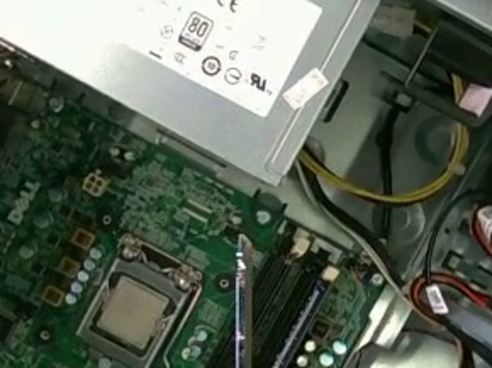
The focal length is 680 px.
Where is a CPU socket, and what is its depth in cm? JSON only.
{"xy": [148, 292], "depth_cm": 37.3}
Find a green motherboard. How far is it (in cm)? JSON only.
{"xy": [77, 317], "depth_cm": 37.9}
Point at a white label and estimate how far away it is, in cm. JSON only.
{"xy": [197, 12], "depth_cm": 23.2}
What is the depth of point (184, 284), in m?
0.38
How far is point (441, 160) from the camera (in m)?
0.38
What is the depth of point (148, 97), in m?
0.23
